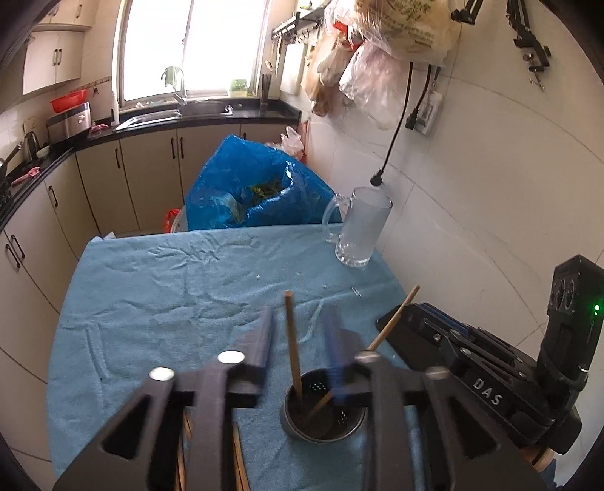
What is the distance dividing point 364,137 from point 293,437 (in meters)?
0.806

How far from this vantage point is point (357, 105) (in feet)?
1.658

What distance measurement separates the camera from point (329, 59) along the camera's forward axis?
60.7cm

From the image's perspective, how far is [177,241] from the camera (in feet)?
1.469

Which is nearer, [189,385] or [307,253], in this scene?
[189,385]

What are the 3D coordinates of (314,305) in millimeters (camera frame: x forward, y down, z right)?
(394, 91, 26)

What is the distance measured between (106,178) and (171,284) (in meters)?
1.275

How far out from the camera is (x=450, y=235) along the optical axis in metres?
0.439

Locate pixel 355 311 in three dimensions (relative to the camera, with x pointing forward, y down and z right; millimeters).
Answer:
(398, 105, 101)

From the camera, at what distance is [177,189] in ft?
4.166

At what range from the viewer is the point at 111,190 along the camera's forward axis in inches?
42.75

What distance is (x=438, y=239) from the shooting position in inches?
18.66

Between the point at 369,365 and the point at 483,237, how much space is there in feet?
1.463

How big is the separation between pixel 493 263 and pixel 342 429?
0.399 metres

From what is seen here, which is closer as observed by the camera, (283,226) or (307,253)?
(307,253)

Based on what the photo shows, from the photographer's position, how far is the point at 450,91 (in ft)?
1.114

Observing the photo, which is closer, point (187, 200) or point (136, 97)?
point (187, 200)
